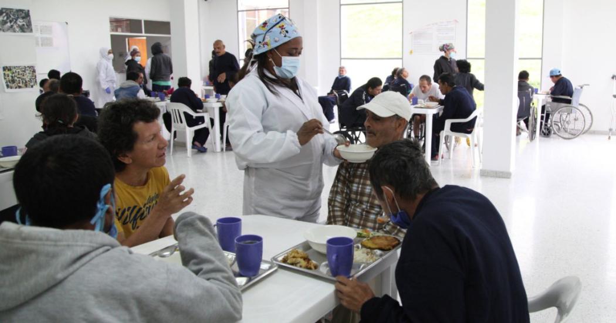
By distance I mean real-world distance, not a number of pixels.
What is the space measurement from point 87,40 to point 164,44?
234cm

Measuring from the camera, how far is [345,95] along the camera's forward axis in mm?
8977

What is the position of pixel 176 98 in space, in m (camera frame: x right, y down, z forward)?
(-1.79, -0.86, 7.25)

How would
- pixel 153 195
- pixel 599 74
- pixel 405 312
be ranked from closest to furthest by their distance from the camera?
pixel 405 312
pixel 153 195
pixel 599 74

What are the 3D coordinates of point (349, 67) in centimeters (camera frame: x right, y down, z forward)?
(89, -198, 1123)

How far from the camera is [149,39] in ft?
38.3

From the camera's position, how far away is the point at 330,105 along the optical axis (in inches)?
313

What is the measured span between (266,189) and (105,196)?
1.30m

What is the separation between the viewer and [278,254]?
1.58 m

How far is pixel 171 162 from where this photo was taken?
6801 millimetres

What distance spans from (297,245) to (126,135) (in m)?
0.70

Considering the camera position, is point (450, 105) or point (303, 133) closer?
point (303, 133)

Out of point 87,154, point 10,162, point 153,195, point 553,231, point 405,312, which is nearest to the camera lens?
point 87,154

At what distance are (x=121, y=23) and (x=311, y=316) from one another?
1081 cm

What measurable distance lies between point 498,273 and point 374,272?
379 mm

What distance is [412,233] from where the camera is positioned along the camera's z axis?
1.23 m

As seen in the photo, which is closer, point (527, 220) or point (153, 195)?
point (153, 195)

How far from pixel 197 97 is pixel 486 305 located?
6.74 metres

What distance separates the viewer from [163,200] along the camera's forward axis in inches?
63.5

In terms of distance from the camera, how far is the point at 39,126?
18.5 ft

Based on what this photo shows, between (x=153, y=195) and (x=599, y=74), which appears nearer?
(x=153, y=195)

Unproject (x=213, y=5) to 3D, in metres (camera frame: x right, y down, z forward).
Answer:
(-2.23, -3.67, 12.49)

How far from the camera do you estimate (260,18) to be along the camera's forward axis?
12.1m
